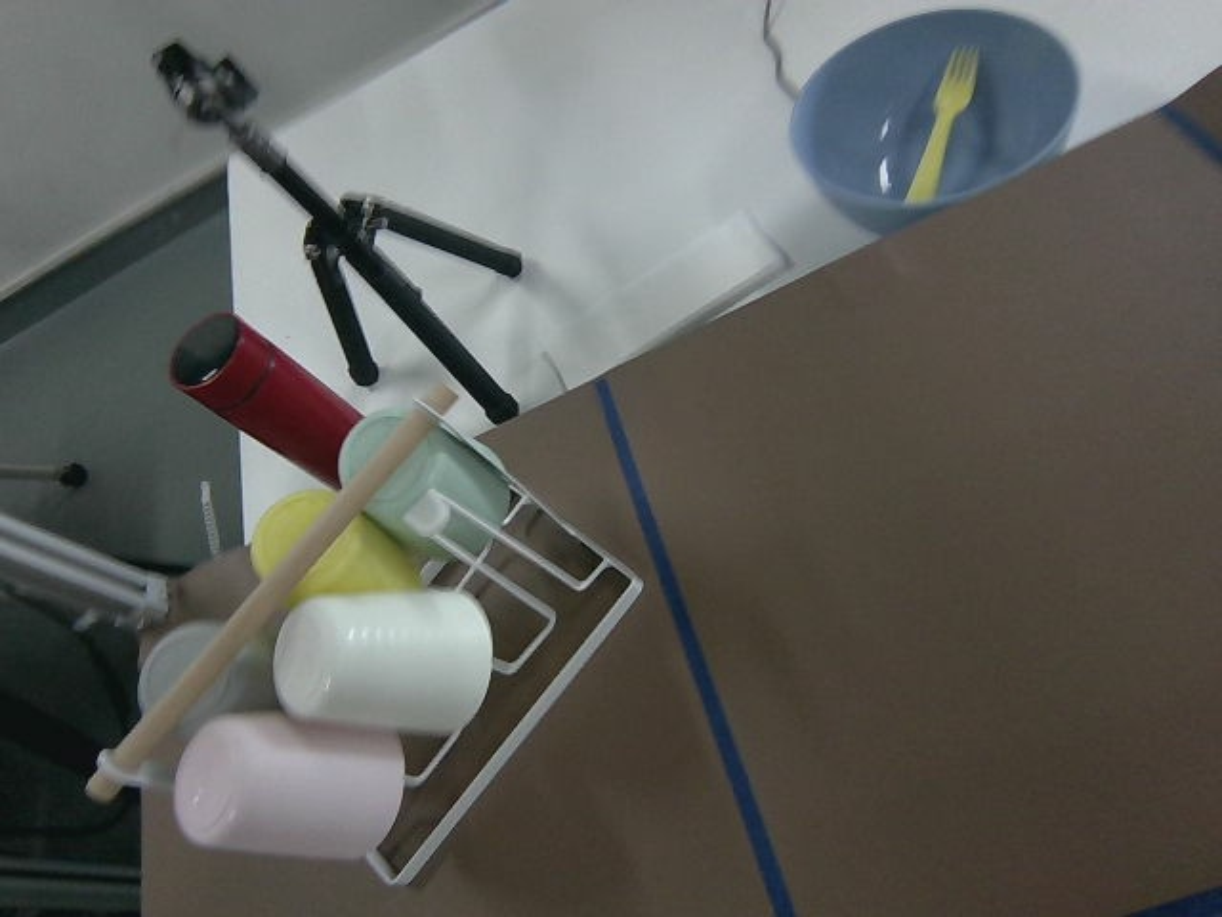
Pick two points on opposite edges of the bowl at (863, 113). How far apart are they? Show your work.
True size ≈ 18.8 cm
Opposite edges: (805, 165), (1065, 50)
Size in the image = √((1065 - 805)² + (165 - 50)²) = 284 px
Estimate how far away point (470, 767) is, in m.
0.521
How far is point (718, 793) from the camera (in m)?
0.463
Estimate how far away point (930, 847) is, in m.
0.417
